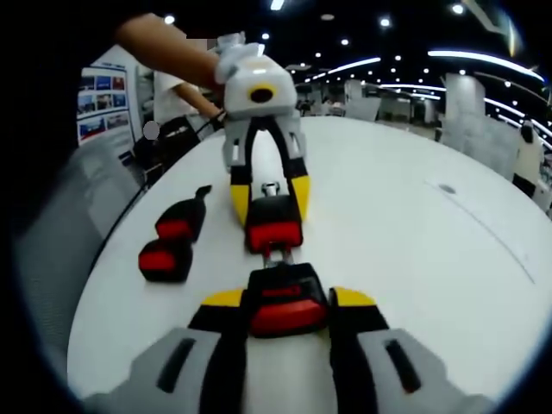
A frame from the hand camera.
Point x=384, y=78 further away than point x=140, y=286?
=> yes
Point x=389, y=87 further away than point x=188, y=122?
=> yes
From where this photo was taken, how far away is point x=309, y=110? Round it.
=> ~17 feet
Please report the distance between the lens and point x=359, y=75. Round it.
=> ~14 feet
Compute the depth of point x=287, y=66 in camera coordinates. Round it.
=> ~15 feet
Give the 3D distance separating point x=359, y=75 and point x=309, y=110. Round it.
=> ~7 feet
